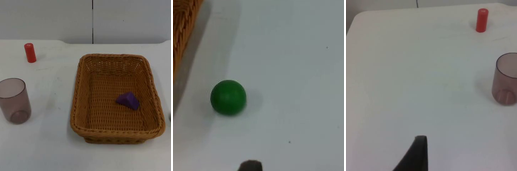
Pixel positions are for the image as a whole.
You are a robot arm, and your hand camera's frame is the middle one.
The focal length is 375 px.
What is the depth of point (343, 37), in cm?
56.2
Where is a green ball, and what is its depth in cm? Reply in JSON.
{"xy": [229, 97], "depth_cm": 44.4}
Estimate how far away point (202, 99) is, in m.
0.485
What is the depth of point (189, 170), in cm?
41.8
